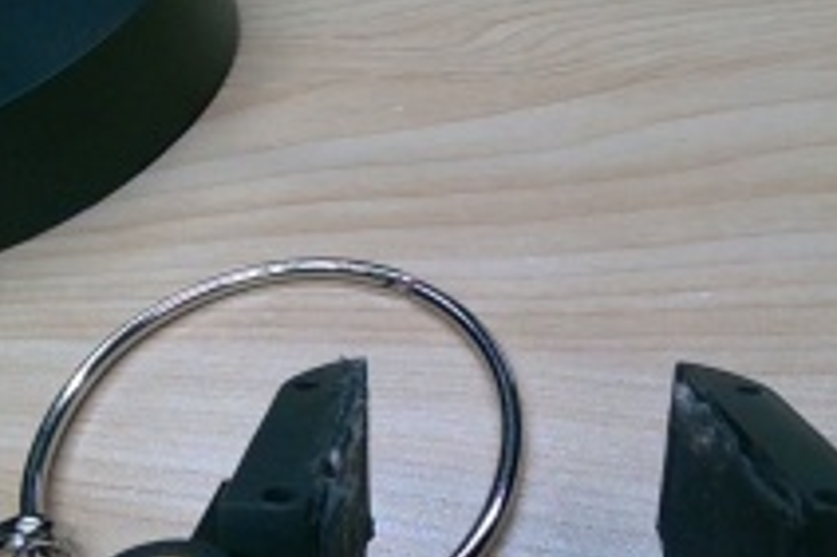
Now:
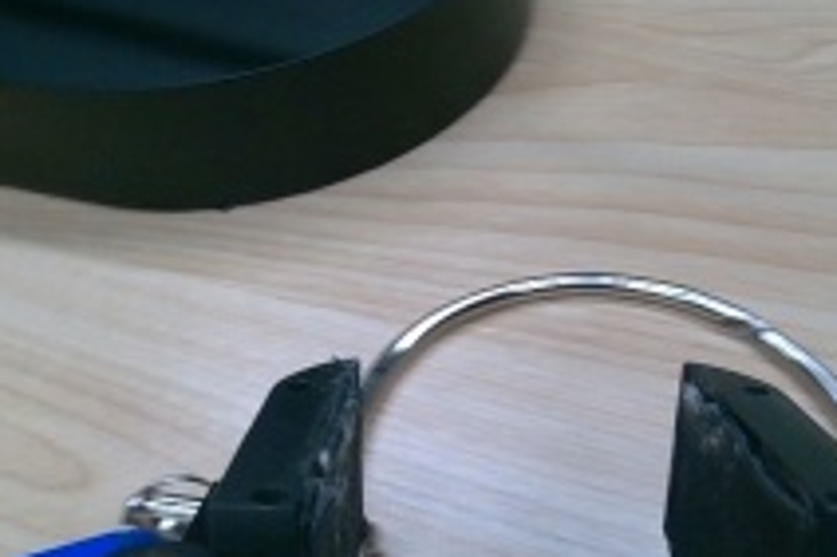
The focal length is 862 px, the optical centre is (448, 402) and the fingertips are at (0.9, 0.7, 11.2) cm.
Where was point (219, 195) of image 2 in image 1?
out of view
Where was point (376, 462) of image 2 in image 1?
[75, 466]
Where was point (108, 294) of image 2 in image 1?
out of view
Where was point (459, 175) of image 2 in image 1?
[165, 199]
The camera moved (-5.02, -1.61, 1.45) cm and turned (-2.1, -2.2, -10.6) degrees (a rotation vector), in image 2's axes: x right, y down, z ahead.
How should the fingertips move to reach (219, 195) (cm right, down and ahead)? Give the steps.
Same point in image 1: out of view, so can't triangulate
Depth ≈ 18.1 cm
Right of the camera = (x - centre x) * depth / focal length = (219 - 448) * 18.1 / 862 = -4.8 cm
Down from the camera = (y - centre y) * depth / focal length = (195 - 402) * 18.1 / 862 = -4.3 cm
From the fingertips = (right, down, depth) - fingertips = (-4.8, -4.3, 18.1) - (0.9, 0.7, 11.2) = (-5.7, -5.0, 6.9) cm
Would closing now pinch that exact spot? no
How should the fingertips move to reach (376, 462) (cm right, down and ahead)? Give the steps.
Same point in image 1: (75, 466)
Lens distortion: small
With the camera's turn undone = (75, 466) rotated by (2.1, 2.2, 10.6) degrees = (111, 368)
Disparity in x = 111 - 376 = -265 px
Pixels from centre = 111 - 448 = -337 px
Depth = (focal length * move right - pixels from centre * move ahead) / disparity = (862 * (-5.02) - (-337) * 1.45) / (-265) = (-4327.24 - (-488.65)) / (-265) = -3838.59 / (-265) = 14.5 cm
Right of the camera = (x - centre x) * depth / focal length = (376 - 448) * 14.5 / 862 = -1.2 cm
Down from the camera = (y - centre y) * depth / focal length = (462 - 402) * 14.5 / 862 = 1.0 cm
From the fingertips = (right, down, depth) - fingertips = (-1.2, 1.0, 14.5) - (0.9, 0.7, 11.2) = (-2.1, 0.3, 3.3) cm
Would closing now pinch that exact spot? no
